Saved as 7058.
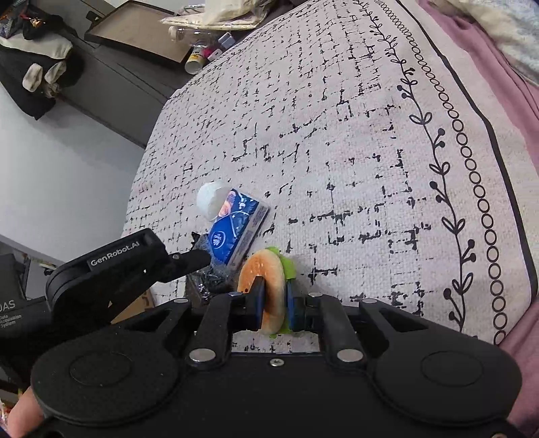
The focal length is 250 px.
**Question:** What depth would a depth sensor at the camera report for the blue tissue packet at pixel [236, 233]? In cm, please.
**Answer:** 22.6

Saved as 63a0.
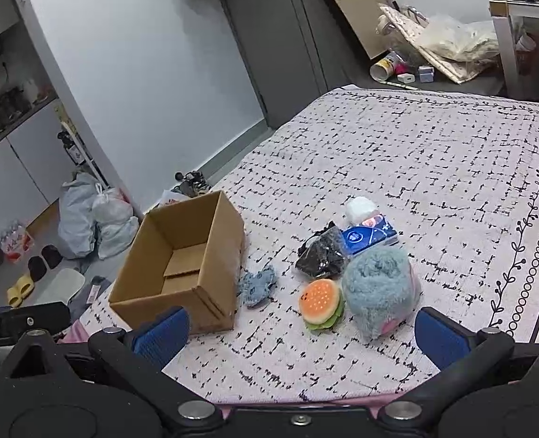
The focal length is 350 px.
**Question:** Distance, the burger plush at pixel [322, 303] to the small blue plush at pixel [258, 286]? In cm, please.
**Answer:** 11.6

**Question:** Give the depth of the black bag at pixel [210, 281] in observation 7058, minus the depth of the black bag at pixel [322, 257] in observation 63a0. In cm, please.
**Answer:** -21.6

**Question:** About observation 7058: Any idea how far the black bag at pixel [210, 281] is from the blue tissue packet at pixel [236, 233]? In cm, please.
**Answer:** 5.0

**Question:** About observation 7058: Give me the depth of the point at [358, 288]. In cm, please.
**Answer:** 15.9

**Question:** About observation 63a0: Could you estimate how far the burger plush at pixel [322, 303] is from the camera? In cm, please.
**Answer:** 37.7

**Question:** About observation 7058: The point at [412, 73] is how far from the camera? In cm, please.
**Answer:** 17.6

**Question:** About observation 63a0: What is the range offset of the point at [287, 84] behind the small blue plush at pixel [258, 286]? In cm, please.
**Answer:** 124.1

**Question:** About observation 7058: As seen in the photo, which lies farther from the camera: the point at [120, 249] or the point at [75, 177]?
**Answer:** point at [75, 177]

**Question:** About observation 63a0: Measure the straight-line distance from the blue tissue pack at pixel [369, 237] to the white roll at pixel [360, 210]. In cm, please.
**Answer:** 5.2

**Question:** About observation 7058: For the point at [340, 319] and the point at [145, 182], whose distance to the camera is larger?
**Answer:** point at [145, 182]

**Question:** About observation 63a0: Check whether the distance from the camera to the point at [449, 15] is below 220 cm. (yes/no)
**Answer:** Yes.

